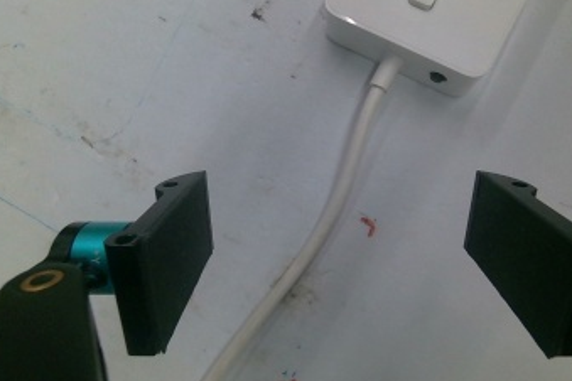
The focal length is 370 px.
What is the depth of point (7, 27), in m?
0.229
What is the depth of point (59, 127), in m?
0.222
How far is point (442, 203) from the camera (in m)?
0.195
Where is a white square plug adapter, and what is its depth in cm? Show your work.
Location: (439, 26)
Endpoints: (336, 42), (503, 42)
Size in pixels = 503 - 336 = 167 px
Real size ~ 8.2 cm
Depth = focal length * real size / size in pixels = 370 * 8.2 / 167 = 18.2 cm
